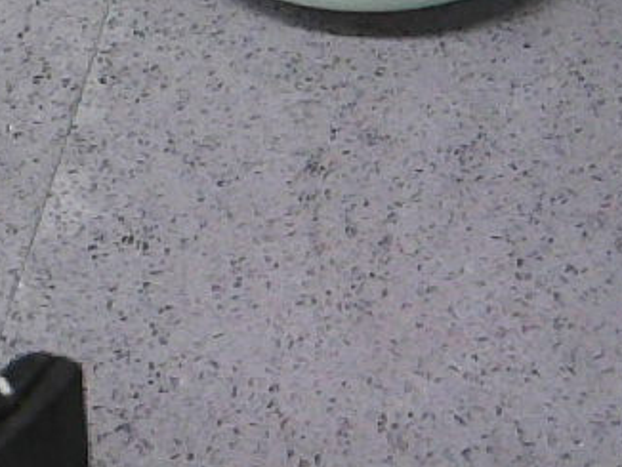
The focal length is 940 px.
measured depth of the spot at pixel column 468, row 464:
256 millimetres
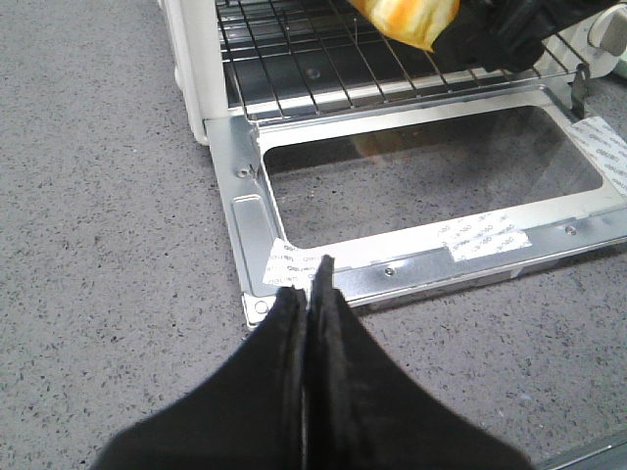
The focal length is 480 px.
measured depth of the spot at pixel column 184, row 110:
415 millimetres
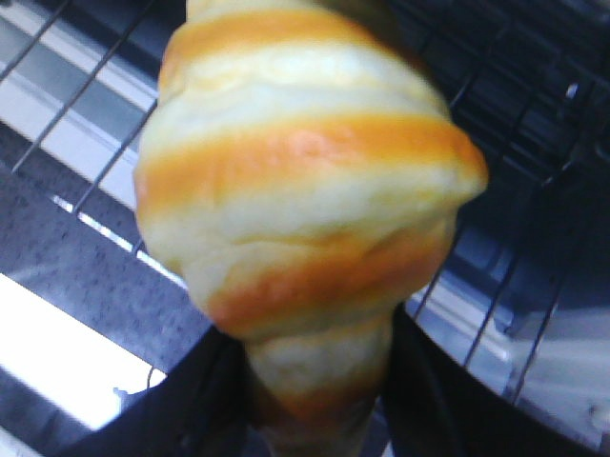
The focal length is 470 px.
measured depth of the spot at pixel column 346, row 355:
83 millimetres
